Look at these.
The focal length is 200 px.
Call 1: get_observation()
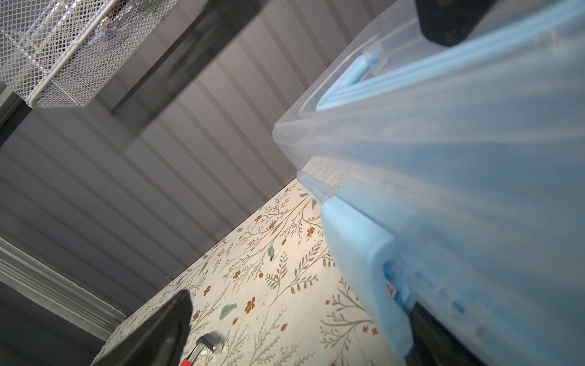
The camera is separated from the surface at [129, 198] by four hundred seventy-six millimetres.
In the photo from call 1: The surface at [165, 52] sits three hundred eighty-five millimetres from the camera.
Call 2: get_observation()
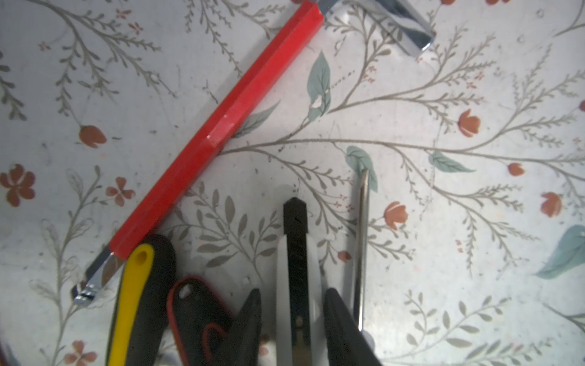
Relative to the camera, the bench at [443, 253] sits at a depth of one hundred millimetres.
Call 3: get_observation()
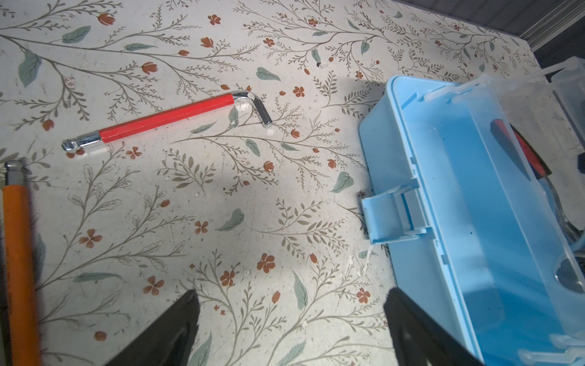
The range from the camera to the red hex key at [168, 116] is two hundred six millimetres.
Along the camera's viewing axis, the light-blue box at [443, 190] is two hundred seventy-nine millimetres out.
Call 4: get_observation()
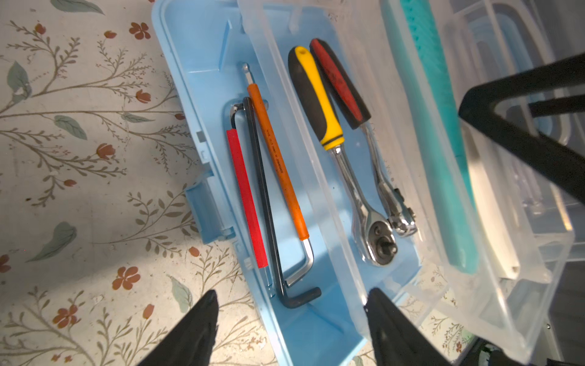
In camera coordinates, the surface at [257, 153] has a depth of two hundred nine millimetres.
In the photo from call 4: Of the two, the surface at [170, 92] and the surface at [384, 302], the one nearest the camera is the surface at [384, 302].
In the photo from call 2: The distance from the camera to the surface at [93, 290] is eighty-seven millimetres.
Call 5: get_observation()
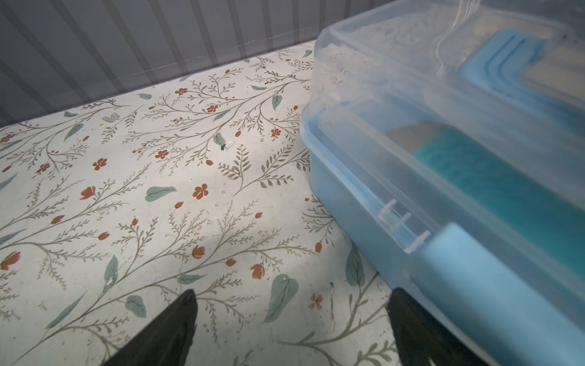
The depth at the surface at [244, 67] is three hundred forty-eight millimetres.
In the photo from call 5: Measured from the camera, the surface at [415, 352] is seventy-nine millimetres away.
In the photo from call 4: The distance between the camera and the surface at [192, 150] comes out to one hundred ninety-three millimetres.
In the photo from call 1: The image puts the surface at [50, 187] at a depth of four hundred fifty-one millimetres.
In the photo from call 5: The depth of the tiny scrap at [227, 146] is two hundred forty-five millimetres.
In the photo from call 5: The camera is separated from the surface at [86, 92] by three hundred fifty millimetres.
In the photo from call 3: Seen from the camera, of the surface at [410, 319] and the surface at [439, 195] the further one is the surface at [439, 195].
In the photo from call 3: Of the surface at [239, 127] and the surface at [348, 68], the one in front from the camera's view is the surface at [239, 127].
